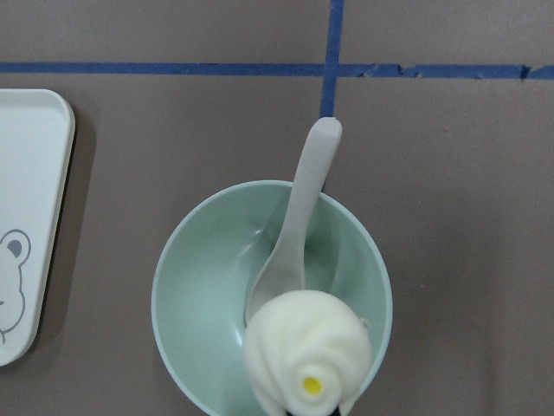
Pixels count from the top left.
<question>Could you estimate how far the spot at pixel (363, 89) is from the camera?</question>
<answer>approximately 28.2 centimetres</answer>
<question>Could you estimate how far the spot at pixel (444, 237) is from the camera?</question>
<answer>approximately 25.7 centimetres</answer>
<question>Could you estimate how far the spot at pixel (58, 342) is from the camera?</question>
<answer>approximately 30.8 centimetres</answer>
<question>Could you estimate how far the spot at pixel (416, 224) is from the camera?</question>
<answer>approximately 26.2 centimetres</answer>
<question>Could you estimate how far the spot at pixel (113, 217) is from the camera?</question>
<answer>approximately 31.2 centimetres</answer>
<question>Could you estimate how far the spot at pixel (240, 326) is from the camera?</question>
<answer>approximately 26.9 centimetres</answer>
